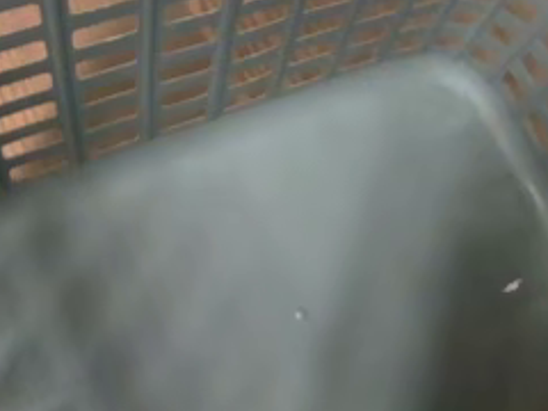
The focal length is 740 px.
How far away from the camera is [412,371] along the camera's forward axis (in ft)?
1.34

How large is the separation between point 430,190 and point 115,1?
22.5 cm

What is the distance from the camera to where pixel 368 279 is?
0.42m

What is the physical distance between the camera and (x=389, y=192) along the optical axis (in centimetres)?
44.0

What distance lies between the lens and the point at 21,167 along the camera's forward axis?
0.38 metres

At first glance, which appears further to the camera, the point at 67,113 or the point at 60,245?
the point at 60,245

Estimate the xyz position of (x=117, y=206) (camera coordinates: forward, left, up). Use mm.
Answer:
(408, 80, -1)

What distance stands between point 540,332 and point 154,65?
267mm

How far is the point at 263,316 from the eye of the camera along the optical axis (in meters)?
0.40

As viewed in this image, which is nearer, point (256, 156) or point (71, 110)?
point (71, 110)

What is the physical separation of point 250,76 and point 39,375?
0.18 metres

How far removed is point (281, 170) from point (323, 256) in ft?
0.18

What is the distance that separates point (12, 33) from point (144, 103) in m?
0.09

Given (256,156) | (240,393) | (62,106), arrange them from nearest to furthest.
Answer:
1. (62,106)
2. (240,393)
3. (256,156)

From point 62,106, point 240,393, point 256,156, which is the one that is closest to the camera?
point 62,106

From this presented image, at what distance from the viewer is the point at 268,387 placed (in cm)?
39.2

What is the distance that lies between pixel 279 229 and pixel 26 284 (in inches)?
5.14

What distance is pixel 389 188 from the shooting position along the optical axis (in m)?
0.44

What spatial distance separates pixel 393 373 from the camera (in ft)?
1.33

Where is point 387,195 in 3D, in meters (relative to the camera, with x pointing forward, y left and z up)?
(0.439, -0.068, 0.006)

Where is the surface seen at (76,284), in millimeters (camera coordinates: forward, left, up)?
(391, 96, -39)

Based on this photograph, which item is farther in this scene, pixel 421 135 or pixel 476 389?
pixel 421 135

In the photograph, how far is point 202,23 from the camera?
1.110 ft
